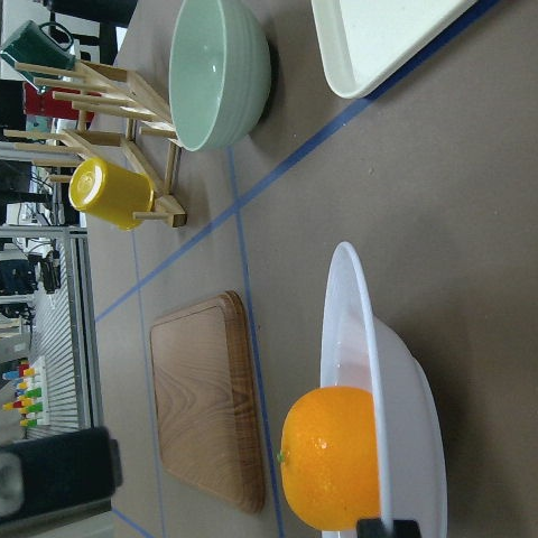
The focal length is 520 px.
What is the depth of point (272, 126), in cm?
44.4
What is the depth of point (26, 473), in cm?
15.3
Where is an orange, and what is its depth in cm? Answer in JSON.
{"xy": [327, 456], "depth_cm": 23.6}
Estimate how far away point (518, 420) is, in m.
0.245
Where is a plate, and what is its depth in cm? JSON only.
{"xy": [385, 367], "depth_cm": 19.8}
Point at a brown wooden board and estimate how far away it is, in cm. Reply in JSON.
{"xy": [209, 434], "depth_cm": 55.6}
